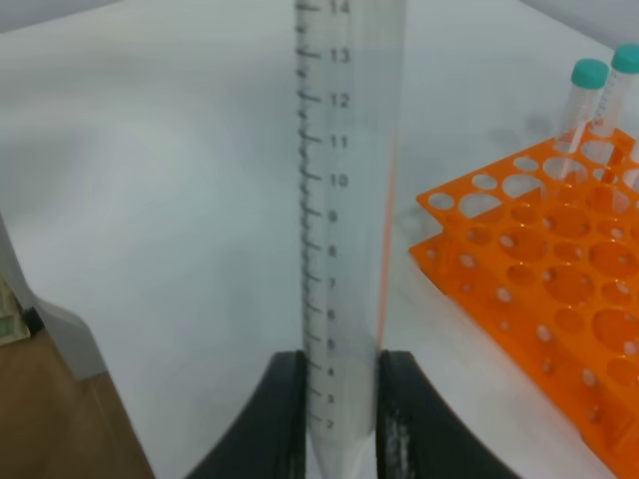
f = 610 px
closest to cam between the tube at x=344, y=200 and the rack at x=544, y=289? Reply in plain English. Answer: The tube is the nearer one.
closest to cam between point x=192, y=372 and point x=201, y=173? Reply in plain English. Answer: Point x=192, y=372 is the nearer one.
closest to cam between point x=30, y=222 and point x=383, y=431? Reply in plain English. Answer: Point x=383, y=431 is the nearer one.
closest to cam between point x=266, y=234 and point x=93, y=45? Reply in plain English. Answer: Point x=266, y=234 is the nearer one.
Depth estimate for point x=576, y=412, please. Use inches. Reply in plain English. Answer: 13.5 inches, roughly.
